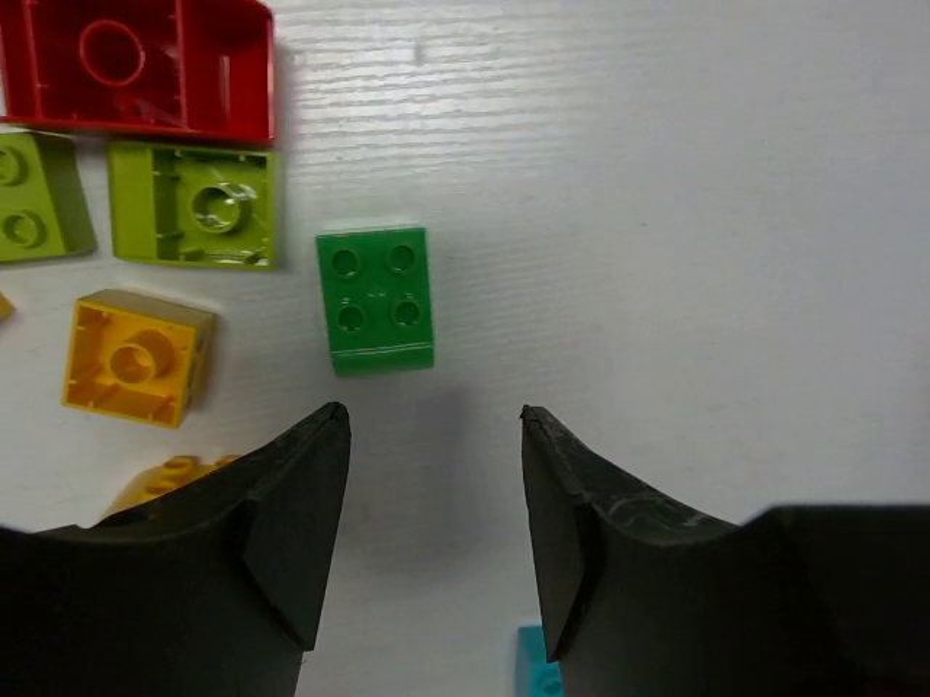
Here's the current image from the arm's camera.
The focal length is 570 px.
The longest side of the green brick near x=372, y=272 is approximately 43 millimetres.
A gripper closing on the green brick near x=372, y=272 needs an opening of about 31 millimetres.
